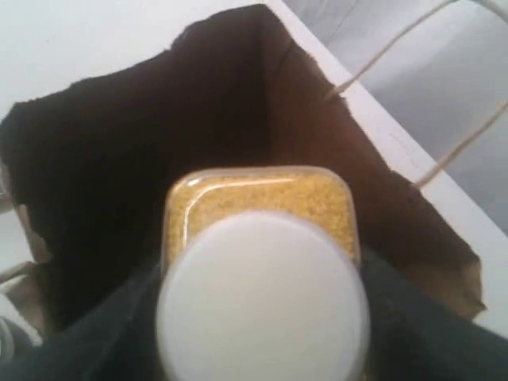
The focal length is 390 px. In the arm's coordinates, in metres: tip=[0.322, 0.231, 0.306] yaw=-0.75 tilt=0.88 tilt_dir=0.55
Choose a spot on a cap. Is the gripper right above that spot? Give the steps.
Cap: at (262, 298)
Spot straight below the gripper: (258, 283)
Offset right in the image ≈ -0.015 m
Offset up in the image ≈ -0.013 m
Image right, in the arm's axes = (cos(yaw), sin(yaw)) = (cos(-0.75), sin(-0.75)) = (0.732, -0.682)
Image up, in the arm's axes = (-sin(yaw), cos(yaw)) = (0.682, 0.732)
Move = offset right · image right + offset up · image up = -0.015 · (0.732, -0.682) + (-0.013) · (0.682, 0.732) = (-0.020, 0.001) m
Target = tip + move = (0.322, 0.231) + (-0.020, 0.001) = (0.302, 0.232) m
Length of the move = √((-0.020)² + 0.001²) = 0.02002 m
Lined up (within 0.02 m)? 0.02002 ≥ 0.02, so no
